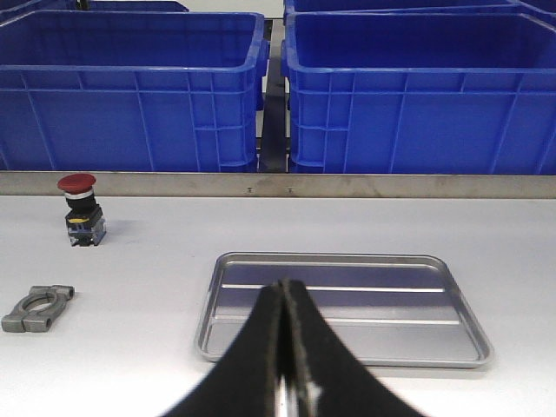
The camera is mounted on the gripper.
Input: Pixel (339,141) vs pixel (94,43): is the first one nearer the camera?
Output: Yes
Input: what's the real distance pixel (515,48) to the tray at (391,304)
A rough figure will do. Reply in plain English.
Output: Measured in 3D, the distance from pixel (515,48) to the tray at (391,304) is 59 cm.
